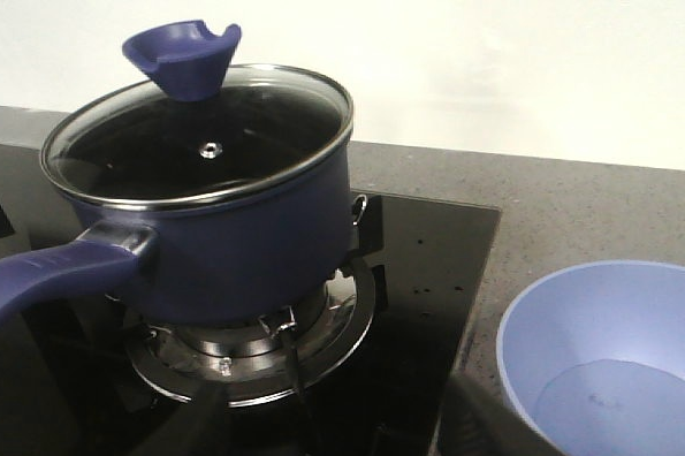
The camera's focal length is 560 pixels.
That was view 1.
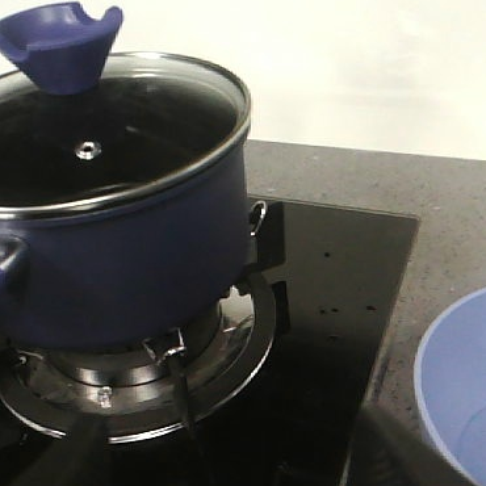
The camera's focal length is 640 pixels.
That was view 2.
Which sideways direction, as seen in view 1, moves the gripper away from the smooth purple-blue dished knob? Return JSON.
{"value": "right"}
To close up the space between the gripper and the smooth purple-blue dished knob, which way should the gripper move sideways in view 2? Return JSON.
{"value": "left"}
